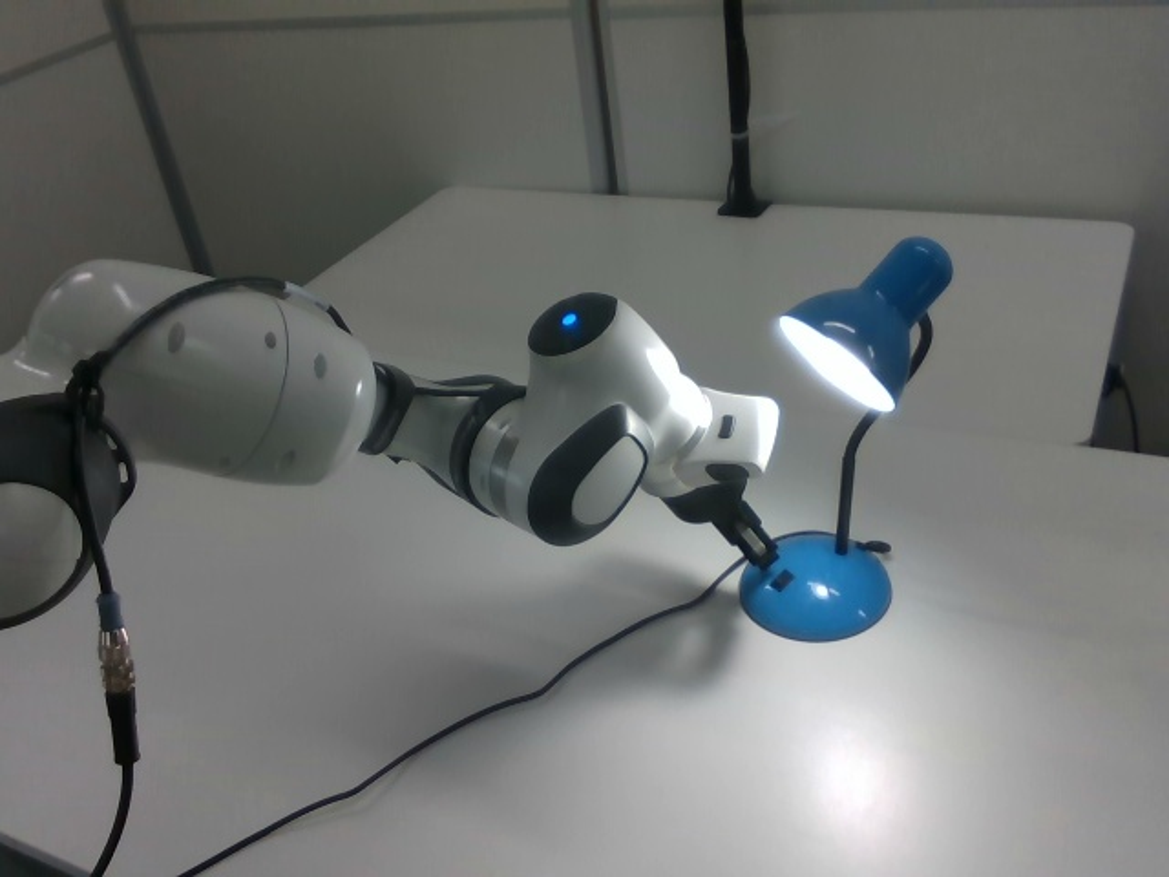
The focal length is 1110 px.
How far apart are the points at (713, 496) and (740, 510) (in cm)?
3.8
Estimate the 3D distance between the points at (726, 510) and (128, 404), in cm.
49.8
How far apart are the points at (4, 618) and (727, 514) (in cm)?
55.9
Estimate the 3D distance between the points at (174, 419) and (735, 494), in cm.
47.5
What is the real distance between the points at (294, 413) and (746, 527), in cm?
44.6
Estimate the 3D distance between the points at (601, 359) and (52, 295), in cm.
34.9
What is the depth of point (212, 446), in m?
0.60
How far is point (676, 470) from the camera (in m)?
0.85
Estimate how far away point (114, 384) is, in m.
0.56
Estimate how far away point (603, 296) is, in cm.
79.5
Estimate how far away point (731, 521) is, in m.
0.92
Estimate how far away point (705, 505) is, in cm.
90.0
